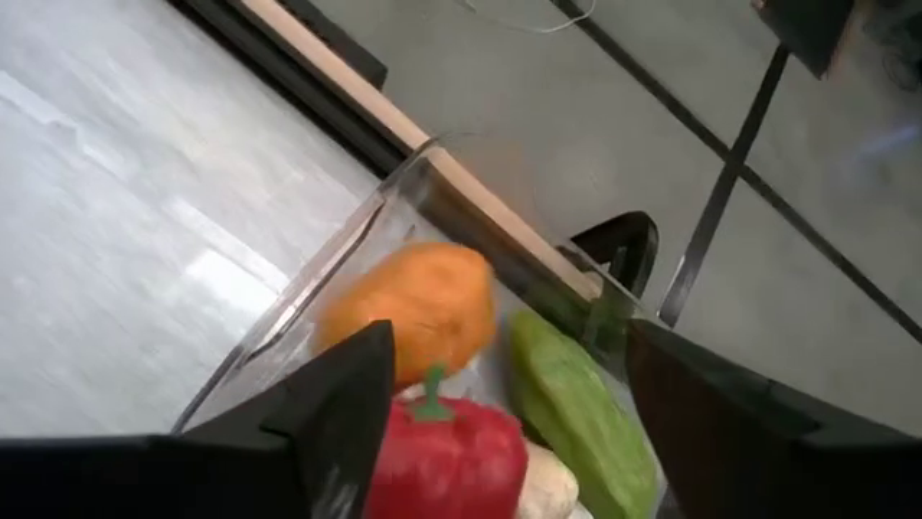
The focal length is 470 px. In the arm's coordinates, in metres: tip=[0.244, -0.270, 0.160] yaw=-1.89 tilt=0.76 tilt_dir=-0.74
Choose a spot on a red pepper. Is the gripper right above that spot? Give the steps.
Red pepper: at (448, 460)
Spot straight below the gripper: (407, 377)
Gap right in the image ≈ 0.010 m
Gap up in the image ≈ -0.030 m
Image right, in the arm's axes = (cos(yaw), sin(yaw)) = (cos(-1.89), sin(-1.89)) = (-0.314, -0.949)
Image up, in the arm's axes = (-sin(yaw), cos(yaw)) = (0.949, -0.314)
Move = gap right * image right + gap up * image up = 0.010 * (-0.314, -0.949) + (-0.030) * (0.949, -0.314) = (-0.032, 0.000) m
Goal = tip + move = (0.244, -0.270) + (-0.032, 0.000) = (0.212, -0.270) m
Distance to move = sqrt((-0.032)^2 + 0.000^2) = 0.032 m
Lined up (within 0.02 m)? 0.032 >= 0.02, so no
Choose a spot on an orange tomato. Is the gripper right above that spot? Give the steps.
Orange tomato: at (411, 316)
Spot straight below the gripper: (407, 377)
Gap right in the image ≈ 0.000 m
Gap up in the image ≈ 0.025 m
Image right, in the arm's axes = (cos(yaw), sin(yaw)) = (cos(-1.89), sin(-1.89)) = (-0.314, -0.949)
Image up, in the arm's axes = (-sin(yaw), cos(yaw)) = (0.949, -0.314)
Move = gap right * image right + gap up * image up = 0.000 * (-0.314, -0.949) + 0.025 * (0.949, -0.314) = (0.024, -0.008) m
Goal = tip + move = (0.244, -0.270) + (0.024, -0.008) = (0.268, -0.278) m
Distance to move = sqrt(0.024^2 + (-0.008)^2) = 0.025 m
Lined up (within 0.02 m)? 0.025 >= 0.02, so no
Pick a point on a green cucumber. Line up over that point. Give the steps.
Green cucumber: at (569, 411)
Spot straight below the gripper: (407, 377)
Gap right in the image ≈ 0.087 m
Gap up in the image ≈ -0.012 m
Image right, in the arm's axes = (cos(yaw), sin(yaw)) = (cos(-1.89), sin(-1.89)) = (-0.314, -0.949)
Image up, in the arm's axes = (-sin(yaw), cos(yaw)) = (0.949, -0.314)
Move = gap right * image right + gap up * image up = 0.087 * (-0.314, -0.949) + (-0.012) * (0.949, -0.314) = (-0.039, -0.079) m
Goal = tip + move = (0.244, -0.270) + (-0.039, -0.079) = (0.205, -0.349) m
Distance to move = sqrt((-0.039)^2 + (-0.079)^2) = 0.088 m
Lined up before the move (within 0.02 m)? 0.088 >= 0.02, so no
